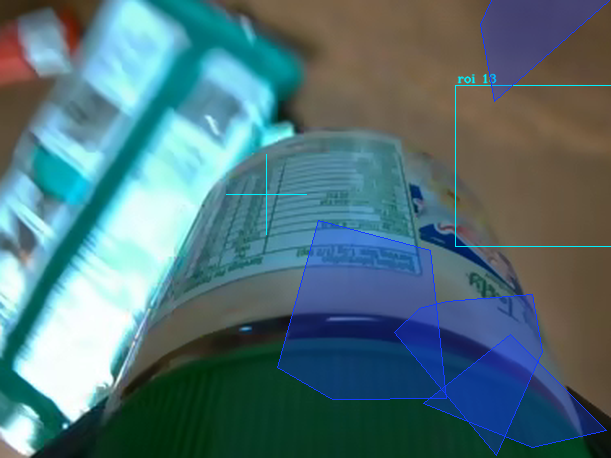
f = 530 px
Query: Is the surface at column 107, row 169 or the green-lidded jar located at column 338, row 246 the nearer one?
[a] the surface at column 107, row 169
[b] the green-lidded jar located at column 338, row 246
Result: [b] the green-lidded jar located at column 338, row 246
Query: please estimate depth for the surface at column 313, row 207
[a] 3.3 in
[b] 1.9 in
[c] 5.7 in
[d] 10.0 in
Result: [a] 3.3 in
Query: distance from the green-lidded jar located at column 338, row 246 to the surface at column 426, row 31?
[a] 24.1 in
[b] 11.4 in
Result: [b] 11.4 in
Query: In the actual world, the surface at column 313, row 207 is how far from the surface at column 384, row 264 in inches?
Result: 0.7 in.
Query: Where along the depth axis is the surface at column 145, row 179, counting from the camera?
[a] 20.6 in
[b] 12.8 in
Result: [b] 12.8 in
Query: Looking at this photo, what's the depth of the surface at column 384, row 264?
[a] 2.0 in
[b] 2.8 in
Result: [b] 2.8 in
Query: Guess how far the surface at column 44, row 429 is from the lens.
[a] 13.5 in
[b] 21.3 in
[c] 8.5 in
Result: [a] 13.5 in
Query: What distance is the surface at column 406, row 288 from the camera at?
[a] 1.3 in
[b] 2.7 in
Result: [b] 2.7 in
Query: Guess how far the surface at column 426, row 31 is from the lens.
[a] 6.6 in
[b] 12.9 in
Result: [b] 12.9 in
